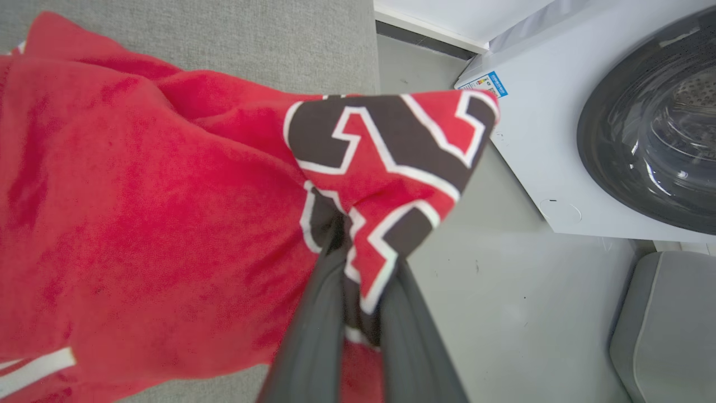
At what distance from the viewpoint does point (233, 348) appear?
13.6 centimetres

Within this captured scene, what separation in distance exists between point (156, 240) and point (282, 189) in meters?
0.06

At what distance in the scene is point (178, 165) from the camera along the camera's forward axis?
0.12 metres

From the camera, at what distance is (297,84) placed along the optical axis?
0.18m

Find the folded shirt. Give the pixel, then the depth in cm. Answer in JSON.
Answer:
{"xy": [140, 196], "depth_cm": 11.9}

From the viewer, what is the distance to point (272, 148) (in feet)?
0.44

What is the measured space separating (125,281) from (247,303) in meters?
0.05

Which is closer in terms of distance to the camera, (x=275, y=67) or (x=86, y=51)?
(x=86, y=51)

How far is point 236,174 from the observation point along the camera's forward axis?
5.11 inches

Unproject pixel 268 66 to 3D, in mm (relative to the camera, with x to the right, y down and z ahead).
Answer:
(-56, -86, 176)

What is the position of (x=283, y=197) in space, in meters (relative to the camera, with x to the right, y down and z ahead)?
(-0.036, -0.001, 0.137)

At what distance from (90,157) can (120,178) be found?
0.01m

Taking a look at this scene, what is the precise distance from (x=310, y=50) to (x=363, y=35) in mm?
59

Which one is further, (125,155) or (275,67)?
(275,67)

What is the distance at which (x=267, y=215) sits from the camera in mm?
136

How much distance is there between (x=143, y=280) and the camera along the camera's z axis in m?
0.12

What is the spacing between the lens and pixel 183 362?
130 millimetres
